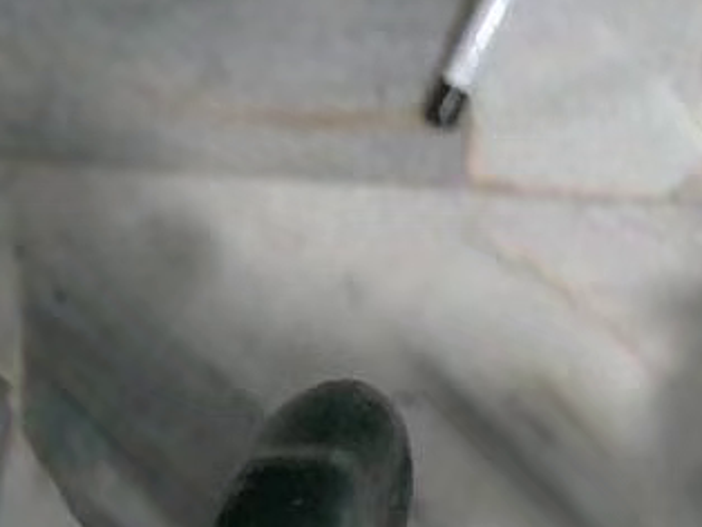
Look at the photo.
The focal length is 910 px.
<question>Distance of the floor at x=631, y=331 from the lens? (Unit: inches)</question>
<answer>about 26.8in</answer>
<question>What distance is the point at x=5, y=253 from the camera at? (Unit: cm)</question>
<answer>about 68.6cm</answer>
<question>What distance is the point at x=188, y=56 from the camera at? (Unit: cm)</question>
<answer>about 73.6cm</answer>
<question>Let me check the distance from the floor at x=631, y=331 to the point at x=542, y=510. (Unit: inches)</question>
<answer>about 6.1in</answer>
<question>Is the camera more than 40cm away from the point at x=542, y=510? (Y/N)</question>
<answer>Y</answer>
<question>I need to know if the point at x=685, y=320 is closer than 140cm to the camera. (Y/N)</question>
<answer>Y</answer>
